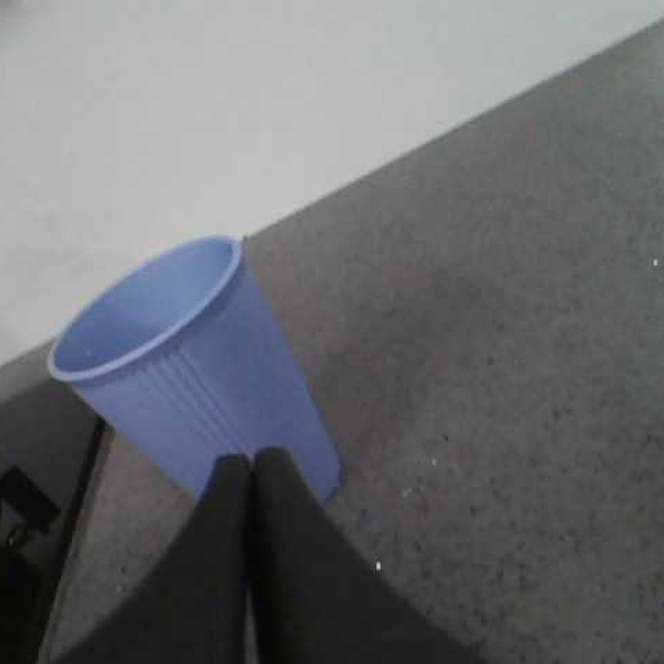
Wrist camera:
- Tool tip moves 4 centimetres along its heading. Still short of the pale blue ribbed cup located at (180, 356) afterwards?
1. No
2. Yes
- 2
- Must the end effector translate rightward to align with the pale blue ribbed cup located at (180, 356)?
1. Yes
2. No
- 2
